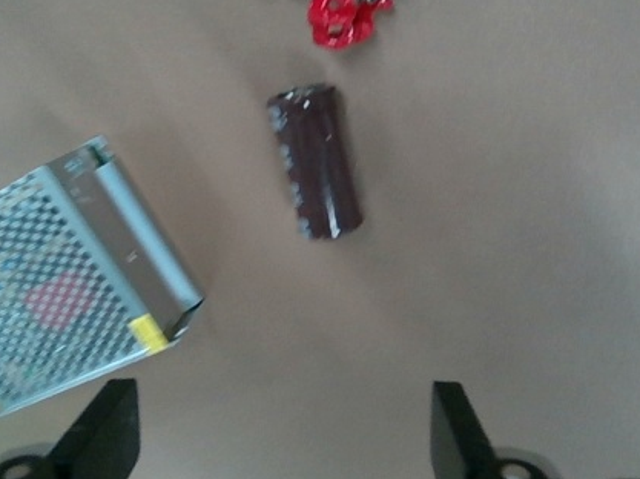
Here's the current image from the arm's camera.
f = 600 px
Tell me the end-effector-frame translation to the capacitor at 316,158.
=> right by 0.008 m, then up by 0.070 m, then forward by 0.095 m
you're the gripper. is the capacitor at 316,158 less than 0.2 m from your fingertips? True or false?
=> true
